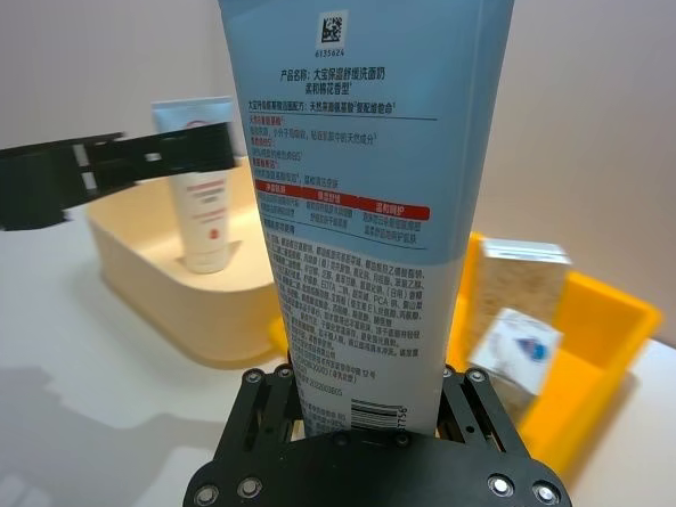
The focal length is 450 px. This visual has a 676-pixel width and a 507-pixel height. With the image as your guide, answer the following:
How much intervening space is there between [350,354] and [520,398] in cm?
13.5

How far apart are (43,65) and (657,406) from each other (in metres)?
0.792

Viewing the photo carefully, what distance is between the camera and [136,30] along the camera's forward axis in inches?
26.35

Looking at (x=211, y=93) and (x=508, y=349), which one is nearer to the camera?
(x=508, y=349)

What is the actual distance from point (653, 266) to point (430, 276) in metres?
0.401

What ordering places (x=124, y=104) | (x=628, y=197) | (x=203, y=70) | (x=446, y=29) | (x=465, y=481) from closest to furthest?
(x=446, y=29) < (x=465, y=481) < (x=628, y=197) < (x=124, y=104) < (x=203, y=70)

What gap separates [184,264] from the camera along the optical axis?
49.0 cm

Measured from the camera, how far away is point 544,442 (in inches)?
11.89

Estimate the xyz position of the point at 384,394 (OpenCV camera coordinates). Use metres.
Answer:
(0.013, 0.038, 0.122)

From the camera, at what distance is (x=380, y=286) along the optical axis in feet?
0.351

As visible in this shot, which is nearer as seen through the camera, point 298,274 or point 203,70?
point 298,274

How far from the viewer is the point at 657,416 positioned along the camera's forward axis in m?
0.340

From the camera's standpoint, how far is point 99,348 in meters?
0.368

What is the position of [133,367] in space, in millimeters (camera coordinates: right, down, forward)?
(-162, 90, 352)

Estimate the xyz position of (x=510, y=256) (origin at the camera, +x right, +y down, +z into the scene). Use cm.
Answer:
(12.5, 0.2, 32.7)

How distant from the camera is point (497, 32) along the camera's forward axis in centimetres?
8.3

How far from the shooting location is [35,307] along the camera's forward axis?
1.341 feet

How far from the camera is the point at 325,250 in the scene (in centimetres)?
11.0

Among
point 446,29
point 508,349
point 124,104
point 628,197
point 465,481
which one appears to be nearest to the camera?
point 446,29

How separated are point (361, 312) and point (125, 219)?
17.11 inches

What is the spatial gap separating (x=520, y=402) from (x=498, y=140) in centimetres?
32.8

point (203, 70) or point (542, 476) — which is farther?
point (203, 70)
